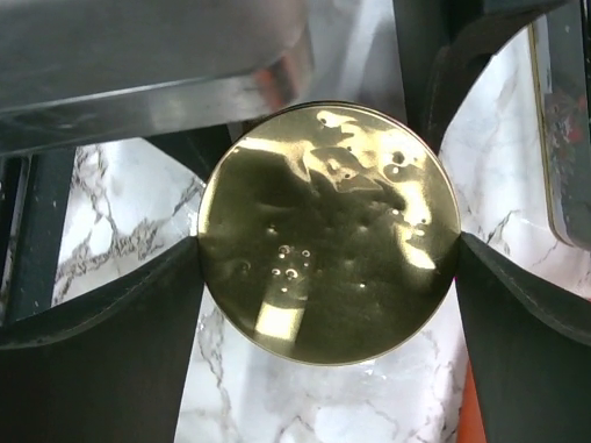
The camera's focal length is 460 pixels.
**Question:** Would the gold lid make it through a 1 inch-wide passage? (yes/no)
**Answer:** no

**Question:** So how far away from us is the gold lid in this picture (inches)? Just the number.
**Answer:** 5.4

